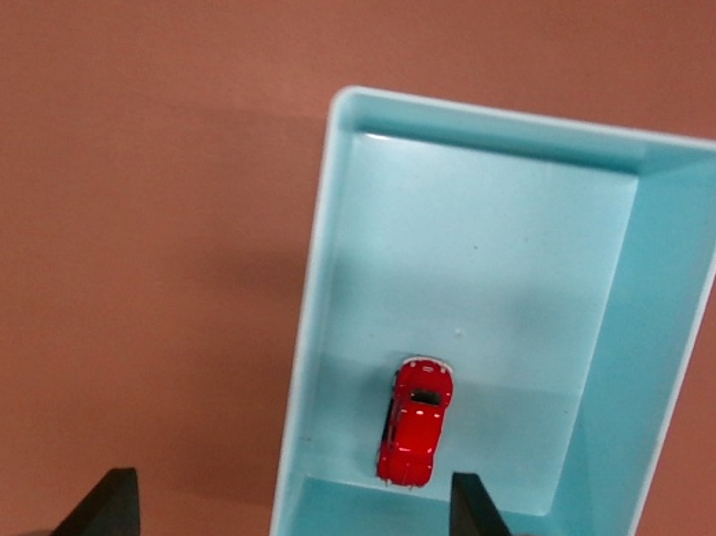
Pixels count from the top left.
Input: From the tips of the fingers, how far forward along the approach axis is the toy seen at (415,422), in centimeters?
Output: Still 24 centimeters.
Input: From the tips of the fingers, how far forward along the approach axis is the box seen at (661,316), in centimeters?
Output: Still 19 centimeters.
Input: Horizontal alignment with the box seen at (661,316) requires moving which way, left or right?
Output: Right.
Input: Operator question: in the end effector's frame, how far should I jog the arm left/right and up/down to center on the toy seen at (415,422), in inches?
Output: It's 3 inches to the right and 3 inches down in the gripper's frame.
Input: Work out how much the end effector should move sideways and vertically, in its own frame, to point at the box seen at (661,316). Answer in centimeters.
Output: The alignment correction needed for the box seen at (661,316) in the tool frame is 23 centimeters to the right and 2 centimeters up.
